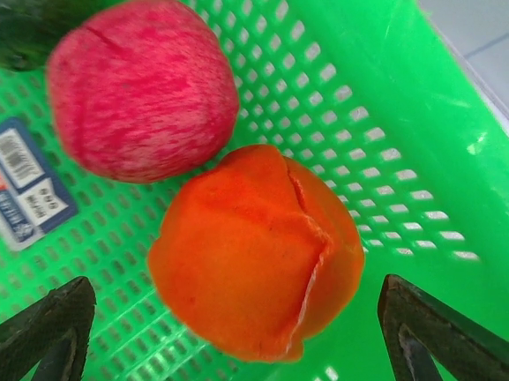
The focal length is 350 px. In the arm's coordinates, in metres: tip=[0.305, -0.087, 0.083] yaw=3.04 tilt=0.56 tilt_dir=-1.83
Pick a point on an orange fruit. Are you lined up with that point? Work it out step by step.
Orange fruit: at (258, 250)
Going straight down, the gripper lands at: (235, 290)
Error right in the image: about 0.007 m
Error up in the image: about 0.012 m
Image right, in the arm's axes = (cos(yaw), sin(yaw)) = (cos(3.04), sin(3.04)) = (-0.995, 0.101)
Image up, in the arm's axes = (-sin(yaw), cos(yaw)) = (-0.101, -0.995)
Move = error right * image right + error up * image up = 0.007 * (-0.995, 0.101) + 0.012 * (-0.101, -0.995) = (-0.008, -0.011) m
New position = tip + move = (0.305, -0.087) + (-0.008, -0.011) = (0.297, -0.098) m
Length of the move = sqrt((-0.008)^2 + (-0.011)^2) = 0.014 m
Lined up (within 0.02 m)? 0.014 < 0.02, so yes
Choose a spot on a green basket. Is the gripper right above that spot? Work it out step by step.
Green basket: at (385, 90)
Going straight down, the gripper lands at: (235, 290)
Error right in the image: about 0.036 m
Error up in the image: about 0.053 m
Image right, in the arm's axes = (cos(yaw), sin(yaw)) = (cos(3.04), sin(3.04)) = (-0.995, 0.101)
Image up, in the arm's axes = (-sin(yaw), cos(yaw)) = (-0.101, -0.995)
Move = error right * image right + error up * image up = 0.036 * (-0.995, 0.101) + 0.053 * (-0.101, -0.995) = (-0.041, -0.049) m
New position = tip + move = (0.305, -0.087) + (-0.041, -0.049) = (0.264, -0.136) m
Length of the move = sqrt((-0.041)^2 + (-0.049)^2) = 0.064 m
Lined up (within 0.02 m)? 0.064 >= 0.02, so no
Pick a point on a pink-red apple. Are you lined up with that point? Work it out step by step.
Pink-red apple: at (143, 90)
Going straight down, the gripper lands at: (235, 290)
Error right in the image: about -0.027 m
Error up in the image: about 0.059 m
Image right, in the arm's axes = (cos(yaw), sin(yaw)) = (cos(3.04), sin(3.04)) = (-0.995, 0.101)
Image up, in the arm's axes = (-sin(yaw), cos(yaw)) = (-0.101, -0.995)
Move = error right * image right + error up * image up = -0.027 * (-0.995, 0.101) + 0.059 * (-0.101, -0.995) = (0.021, -0.061) m
New position = tip + move = (0.305, -0.087) + (0.021, -0.061) = (0.326, -0.148) m
Length of the move = sqrt(0.021^2 + (-0.061)^2) = 0.065 m
Lined up (within 0.02 m)? 0.065 >= 0.02, so no
